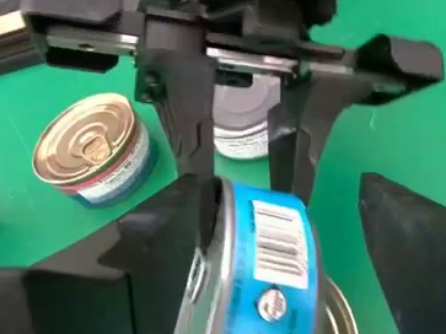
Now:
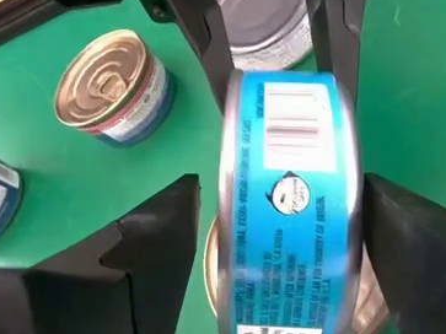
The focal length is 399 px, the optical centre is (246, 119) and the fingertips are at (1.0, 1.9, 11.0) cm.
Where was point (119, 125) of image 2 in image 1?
[96, 188]
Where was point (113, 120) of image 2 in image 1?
[91, 183]
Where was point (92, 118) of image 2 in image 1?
[71, 178]
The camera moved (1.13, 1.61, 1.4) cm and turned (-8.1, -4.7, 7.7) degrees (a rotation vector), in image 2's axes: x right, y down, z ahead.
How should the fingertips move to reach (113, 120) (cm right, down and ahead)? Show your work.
In image 1: (91, 183)
Lens distortion: small
Corrected for the turn = (91, 183) rotated by (8.1, 4.7, -7.7) degrees = (135, 142)
Shift in x = 135 - 113 = 22 px
Pixels from centre = 135 - 246 = -111 px
Depth = (focal length * move right - pixels from centre * move ahead) / shift = (399 * 1.13 - (-111) * 1.4) / 22 = (450.87 - (-155.4)) / 22 = 606.27 / 22 = 27.6 cm
Right of the camera = (x - centre x) * depth / focal length = (113 - 246) * 27.6 / 399 = -9.2 cm
Down from the camera = (y - centre y) * depth / focal length = (120 - 119) * 27.6 / 399 = 0.1 cm
From the fingertips = (right, down, depth) - fingertips = (-9.2, 0.1, 27.6) - (1.0, 1.9, 11.0) = (-10.2, -1.8, 16.6) cm
Between the fingers? no
